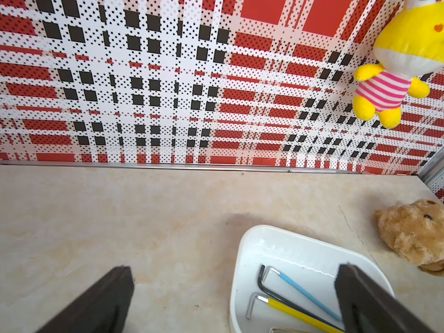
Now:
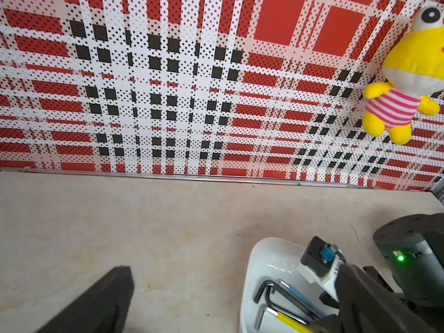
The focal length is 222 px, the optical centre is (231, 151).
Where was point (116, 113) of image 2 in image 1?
[94, 99]
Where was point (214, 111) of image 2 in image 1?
[200, 96]
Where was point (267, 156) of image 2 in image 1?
[256, 143]
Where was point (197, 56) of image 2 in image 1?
[180, 35]
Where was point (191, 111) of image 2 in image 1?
[176, 96]
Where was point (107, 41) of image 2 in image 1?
[79, 17]
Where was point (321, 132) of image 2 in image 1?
[310, 117]
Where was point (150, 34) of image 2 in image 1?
[127, 10]
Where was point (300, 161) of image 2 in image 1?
[290, 147]
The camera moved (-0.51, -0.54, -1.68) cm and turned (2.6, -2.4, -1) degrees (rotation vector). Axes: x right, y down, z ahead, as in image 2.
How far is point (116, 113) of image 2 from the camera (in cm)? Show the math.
In image 1: (94, 99)
Lens distortion: small
With the camera's turn undone = (94, 99) rotated by (-2.6, 2.4, 1) degrees = (109, 108)
Shift in x = 109 - 116 = -7 px, too small to triangulate
Depth ~ 43.7 cm
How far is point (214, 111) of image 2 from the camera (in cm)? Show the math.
In image 1: (200, 96)
Lens distortion: small
With the camera's turn undone = (200, 96) rotated by (-2.6, 2.4, 1) degrees = (211, 106)
Shift in y = 106 - 111 = -5 px, too small to triangulate
Depth ~ 46.9 cm
